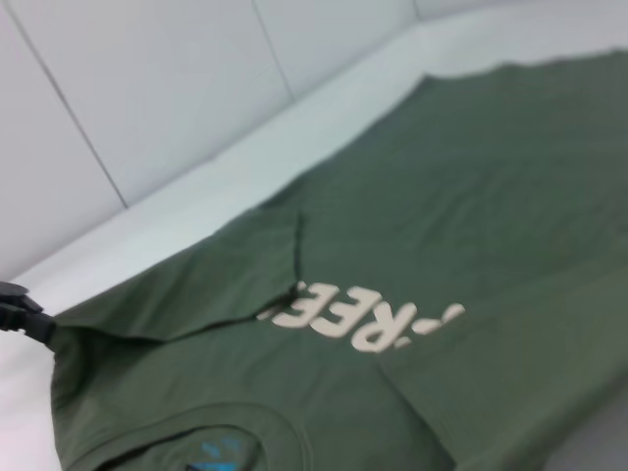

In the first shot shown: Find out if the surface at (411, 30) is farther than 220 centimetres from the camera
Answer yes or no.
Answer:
No
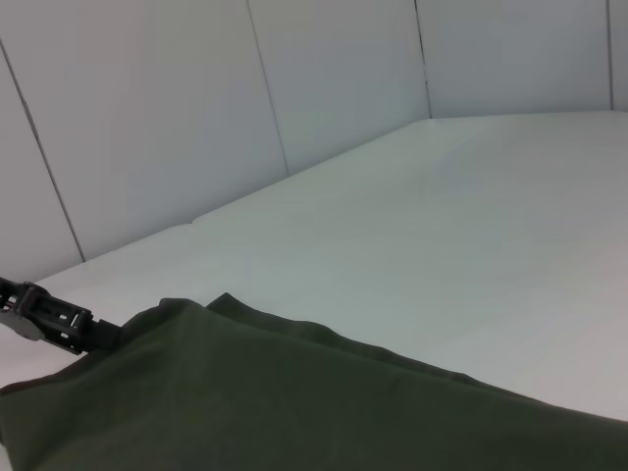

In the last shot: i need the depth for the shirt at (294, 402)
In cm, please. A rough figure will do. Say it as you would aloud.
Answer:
Forty-one centimetres
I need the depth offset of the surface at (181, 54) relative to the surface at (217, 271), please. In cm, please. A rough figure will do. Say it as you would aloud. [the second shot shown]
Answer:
Twenty-two centimetres
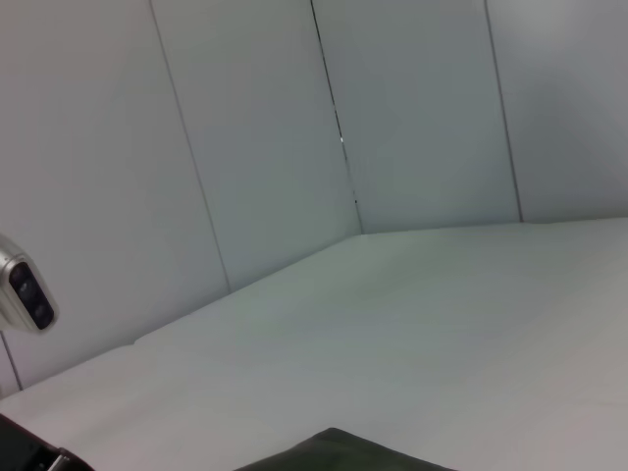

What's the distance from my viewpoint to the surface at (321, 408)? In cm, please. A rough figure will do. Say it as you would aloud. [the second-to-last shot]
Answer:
Forty centimetres
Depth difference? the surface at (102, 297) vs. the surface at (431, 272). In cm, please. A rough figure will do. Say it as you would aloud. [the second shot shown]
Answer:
Thirteen centimetres
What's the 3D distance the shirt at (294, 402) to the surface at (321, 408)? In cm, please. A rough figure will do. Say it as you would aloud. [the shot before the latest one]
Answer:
Two centimetres
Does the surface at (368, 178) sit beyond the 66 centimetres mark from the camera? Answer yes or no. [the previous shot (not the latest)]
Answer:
Yes
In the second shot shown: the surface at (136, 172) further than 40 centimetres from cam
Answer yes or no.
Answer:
Yes
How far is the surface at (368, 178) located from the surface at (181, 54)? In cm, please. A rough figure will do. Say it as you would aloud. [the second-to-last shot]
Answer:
Thirty-five centimetres
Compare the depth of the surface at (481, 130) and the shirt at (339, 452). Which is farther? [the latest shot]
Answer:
The surface at (481, 130)
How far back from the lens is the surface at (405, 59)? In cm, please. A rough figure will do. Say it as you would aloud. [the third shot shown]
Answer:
One hundred fourteen centimetres
